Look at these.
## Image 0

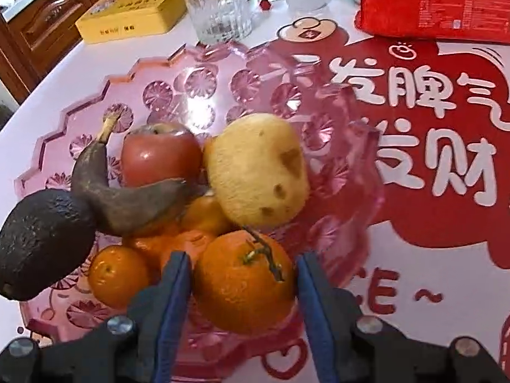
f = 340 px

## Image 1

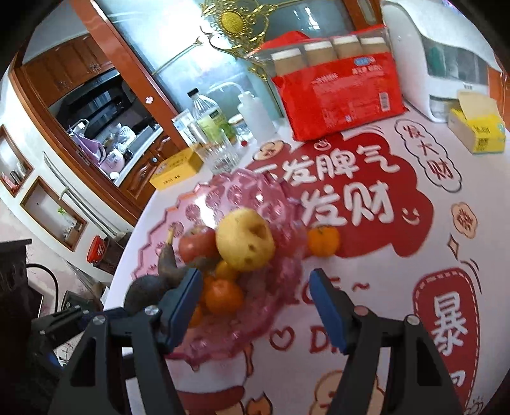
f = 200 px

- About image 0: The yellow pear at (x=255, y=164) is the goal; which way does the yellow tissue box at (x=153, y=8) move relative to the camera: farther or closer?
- Closer.
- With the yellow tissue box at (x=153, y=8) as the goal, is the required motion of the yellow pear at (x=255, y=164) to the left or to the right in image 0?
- Left.
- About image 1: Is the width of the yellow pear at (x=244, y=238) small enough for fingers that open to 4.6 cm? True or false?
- False.
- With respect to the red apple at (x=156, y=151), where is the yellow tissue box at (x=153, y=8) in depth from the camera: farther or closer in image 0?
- Farther.
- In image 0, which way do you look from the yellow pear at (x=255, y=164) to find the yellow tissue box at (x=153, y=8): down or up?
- Up.
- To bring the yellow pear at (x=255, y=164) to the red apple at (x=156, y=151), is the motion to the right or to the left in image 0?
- Left.
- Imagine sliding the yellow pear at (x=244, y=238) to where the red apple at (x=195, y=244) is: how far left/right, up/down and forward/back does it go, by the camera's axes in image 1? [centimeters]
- Left: 7.1 cm, down: 1.5 cm, forward: 6.1 cm.
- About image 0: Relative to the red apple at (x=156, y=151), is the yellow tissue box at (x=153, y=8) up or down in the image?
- Up.
